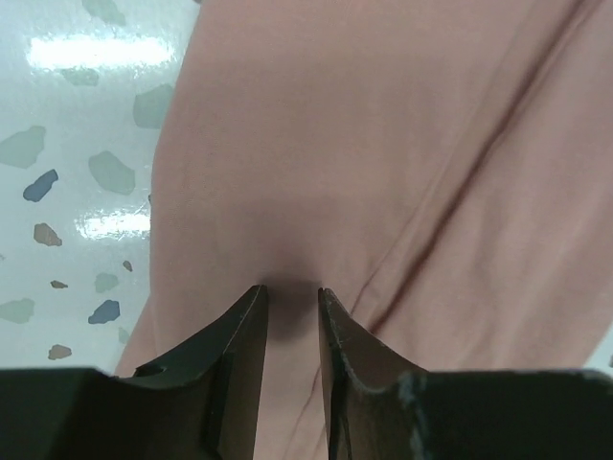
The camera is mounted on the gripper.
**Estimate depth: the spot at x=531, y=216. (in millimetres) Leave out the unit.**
163

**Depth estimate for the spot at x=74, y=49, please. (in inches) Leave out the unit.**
5.0

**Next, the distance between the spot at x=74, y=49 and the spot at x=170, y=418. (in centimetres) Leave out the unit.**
13.2

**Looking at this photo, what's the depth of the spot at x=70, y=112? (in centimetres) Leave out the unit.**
13.3

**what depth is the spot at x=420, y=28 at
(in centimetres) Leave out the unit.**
13.5

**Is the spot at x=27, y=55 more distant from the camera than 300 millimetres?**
no

